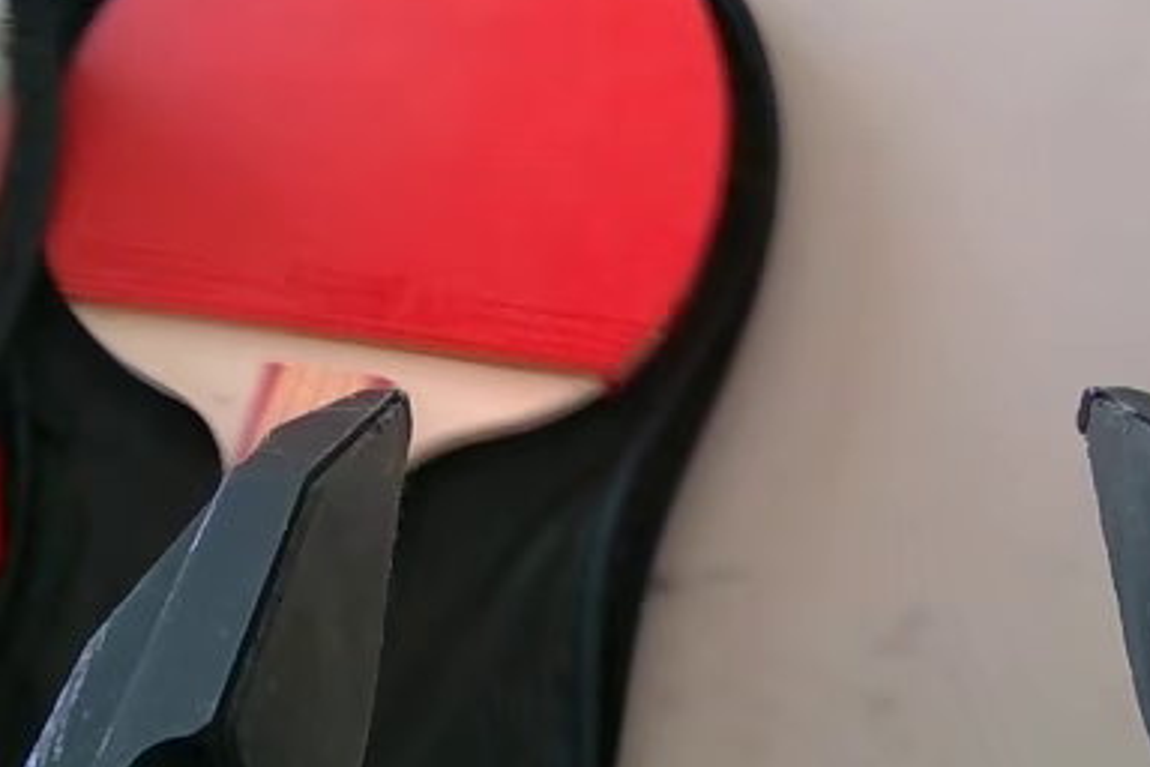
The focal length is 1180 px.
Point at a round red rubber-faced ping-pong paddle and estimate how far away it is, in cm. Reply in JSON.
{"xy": [399, 115], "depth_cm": 26.3}
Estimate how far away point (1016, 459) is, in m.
0.251
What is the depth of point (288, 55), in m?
0.270
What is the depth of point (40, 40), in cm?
26.8
